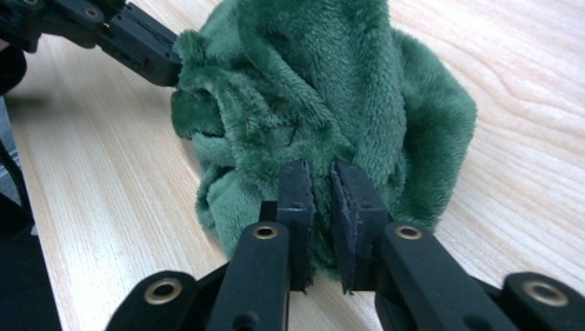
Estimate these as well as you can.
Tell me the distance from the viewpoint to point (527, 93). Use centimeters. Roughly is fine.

16

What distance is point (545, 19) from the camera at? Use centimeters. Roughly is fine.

18

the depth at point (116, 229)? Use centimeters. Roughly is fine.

16

